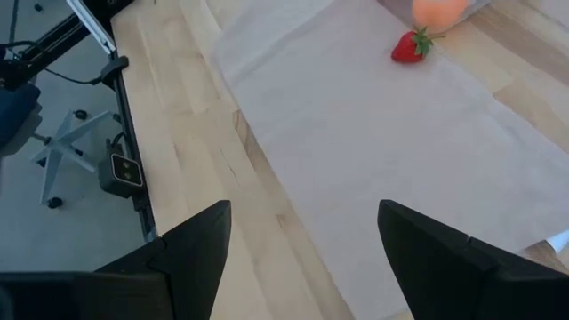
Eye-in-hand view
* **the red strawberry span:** 0.05 m
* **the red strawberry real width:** 0.03 m
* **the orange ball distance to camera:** 0.30 m
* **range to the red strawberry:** 0.32 m
